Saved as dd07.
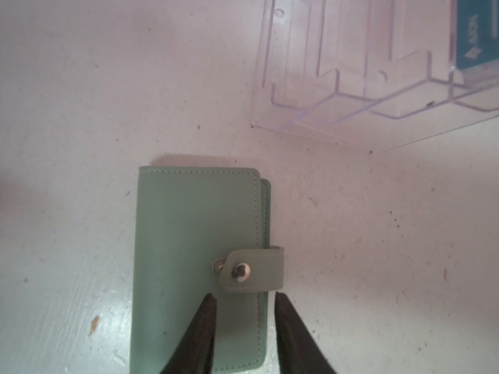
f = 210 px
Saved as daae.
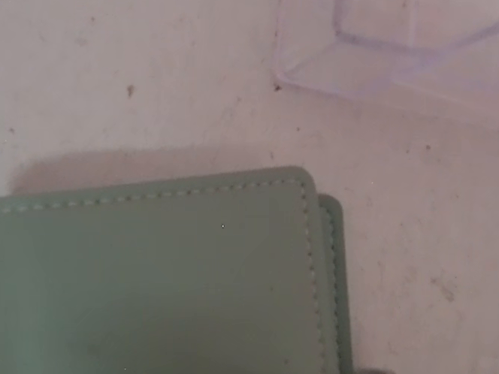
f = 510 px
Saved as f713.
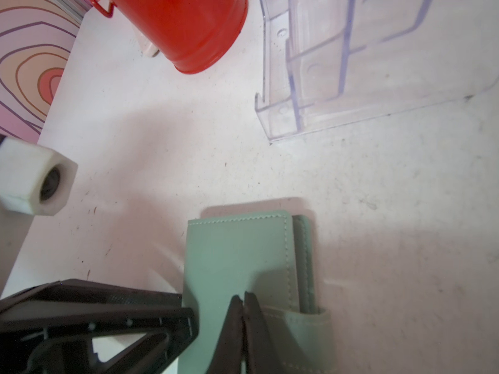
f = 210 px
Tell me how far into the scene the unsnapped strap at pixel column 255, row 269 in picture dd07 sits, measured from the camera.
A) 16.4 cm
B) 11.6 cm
B)
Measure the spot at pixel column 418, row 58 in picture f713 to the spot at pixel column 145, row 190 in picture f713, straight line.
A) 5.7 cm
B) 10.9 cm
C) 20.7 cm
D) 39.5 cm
C)
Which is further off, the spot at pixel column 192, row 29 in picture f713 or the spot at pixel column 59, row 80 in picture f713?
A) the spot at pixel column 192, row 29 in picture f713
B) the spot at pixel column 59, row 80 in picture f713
B)
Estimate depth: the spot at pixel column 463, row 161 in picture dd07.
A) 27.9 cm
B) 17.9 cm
B)
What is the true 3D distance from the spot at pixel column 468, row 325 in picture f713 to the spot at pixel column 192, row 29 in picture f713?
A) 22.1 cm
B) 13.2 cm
A)
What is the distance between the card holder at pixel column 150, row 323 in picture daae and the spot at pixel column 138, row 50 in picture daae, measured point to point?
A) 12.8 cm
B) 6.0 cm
B)
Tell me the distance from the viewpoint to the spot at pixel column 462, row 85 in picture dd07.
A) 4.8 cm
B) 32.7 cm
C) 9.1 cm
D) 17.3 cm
C)
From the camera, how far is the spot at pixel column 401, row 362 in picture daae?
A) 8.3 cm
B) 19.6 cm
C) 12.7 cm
C)
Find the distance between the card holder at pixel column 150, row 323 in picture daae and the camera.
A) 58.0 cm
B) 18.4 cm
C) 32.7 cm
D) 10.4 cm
D)
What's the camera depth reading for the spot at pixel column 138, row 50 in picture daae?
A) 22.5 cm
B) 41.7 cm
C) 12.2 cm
C)
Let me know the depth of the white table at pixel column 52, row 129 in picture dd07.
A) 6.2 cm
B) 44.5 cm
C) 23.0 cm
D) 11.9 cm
D)
